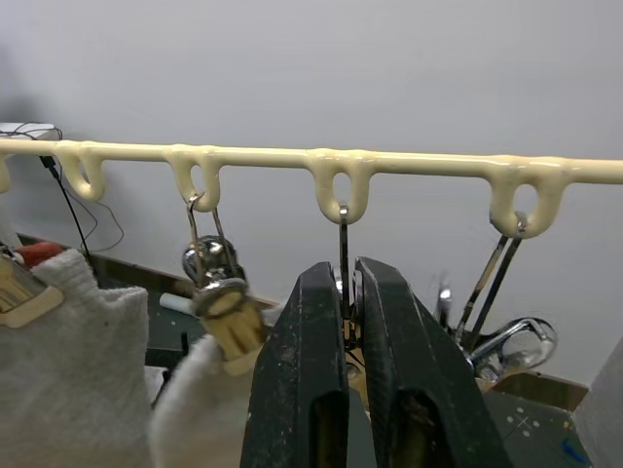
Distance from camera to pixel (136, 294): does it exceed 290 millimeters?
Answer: no
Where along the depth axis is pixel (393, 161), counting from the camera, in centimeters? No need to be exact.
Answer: It's roughly 10 centimeters from the lens.
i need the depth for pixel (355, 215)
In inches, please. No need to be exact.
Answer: I'd estimate 4 inches.
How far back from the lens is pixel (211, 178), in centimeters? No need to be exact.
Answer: I'd say 13 centimeters.
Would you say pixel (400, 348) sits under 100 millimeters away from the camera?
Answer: yes
